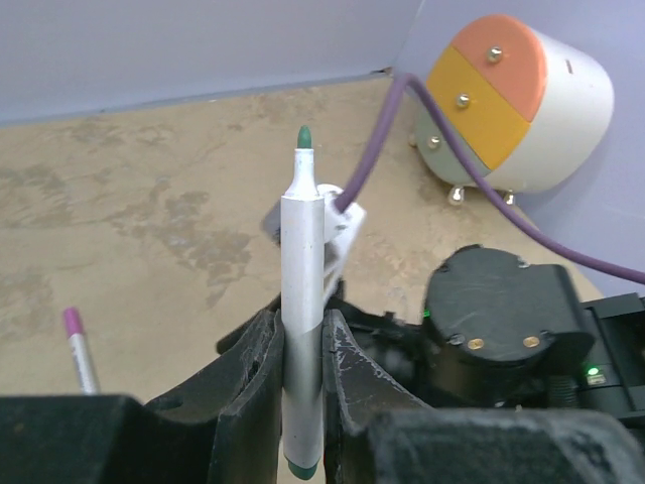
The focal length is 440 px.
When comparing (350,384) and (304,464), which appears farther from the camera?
(304,464)

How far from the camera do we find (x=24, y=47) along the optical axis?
0.522m

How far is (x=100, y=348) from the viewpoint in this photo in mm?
424

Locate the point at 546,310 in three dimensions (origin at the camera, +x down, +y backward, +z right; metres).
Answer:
(0.028, -0.173, 0.091)

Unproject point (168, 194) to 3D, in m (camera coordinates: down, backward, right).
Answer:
(-0.062, -0.562, -0.198)

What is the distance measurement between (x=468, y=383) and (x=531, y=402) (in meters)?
0.057

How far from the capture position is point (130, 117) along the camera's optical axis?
62.3 cm

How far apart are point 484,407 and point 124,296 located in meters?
0.392

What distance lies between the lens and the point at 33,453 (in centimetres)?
3.1

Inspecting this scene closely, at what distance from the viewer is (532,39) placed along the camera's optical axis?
1.826 feet

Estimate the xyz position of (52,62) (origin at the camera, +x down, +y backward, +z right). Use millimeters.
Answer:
(-229, -552, -343)

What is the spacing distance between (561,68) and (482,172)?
16.5cm

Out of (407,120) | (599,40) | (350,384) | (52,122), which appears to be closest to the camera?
(350,384)

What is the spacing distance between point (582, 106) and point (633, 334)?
47.0 cm

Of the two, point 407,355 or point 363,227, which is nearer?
point 407,355

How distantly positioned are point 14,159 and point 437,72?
61.4 cm

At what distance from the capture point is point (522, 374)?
0.173 metres

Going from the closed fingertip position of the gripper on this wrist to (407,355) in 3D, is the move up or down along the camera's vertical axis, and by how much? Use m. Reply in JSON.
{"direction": "down", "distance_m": 0.036}

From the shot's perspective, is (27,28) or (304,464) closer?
(304,464)

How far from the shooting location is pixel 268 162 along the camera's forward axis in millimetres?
651

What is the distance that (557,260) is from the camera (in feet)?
2.358

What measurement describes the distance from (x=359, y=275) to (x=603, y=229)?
0.454 metres

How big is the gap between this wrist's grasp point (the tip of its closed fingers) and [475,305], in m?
0.075

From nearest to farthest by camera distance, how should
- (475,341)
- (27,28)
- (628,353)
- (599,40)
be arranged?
(475,341) → (628,353) → (27,28) → (599,40)

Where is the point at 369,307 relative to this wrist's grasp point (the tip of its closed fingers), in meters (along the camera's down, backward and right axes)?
(0.056, -0.399, 0.065)

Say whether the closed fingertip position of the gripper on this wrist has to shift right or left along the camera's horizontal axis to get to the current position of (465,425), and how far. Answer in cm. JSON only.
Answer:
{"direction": "right", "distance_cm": 1.6}

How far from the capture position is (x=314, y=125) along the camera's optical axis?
73.9cm
